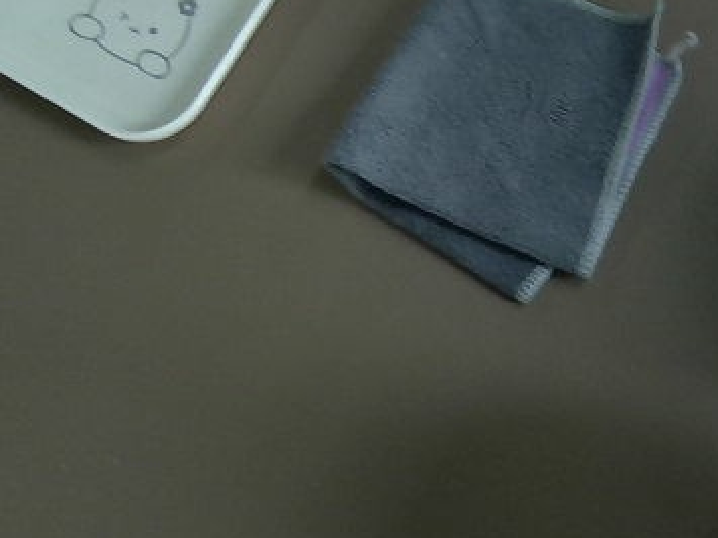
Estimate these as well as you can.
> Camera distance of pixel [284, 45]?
44.2 centimeters, roughly.
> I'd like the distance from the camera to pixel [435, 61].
Somewhere near 41.9 centimeters.
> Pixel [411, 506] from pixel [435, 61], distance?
Roughly 19.5 centimeters in a straight line.
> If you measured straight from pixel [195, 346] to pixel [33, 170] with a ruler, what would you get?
11.6 centimeters
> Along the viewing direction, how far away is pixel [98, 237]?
Somewhere near 43.8 centimeters.
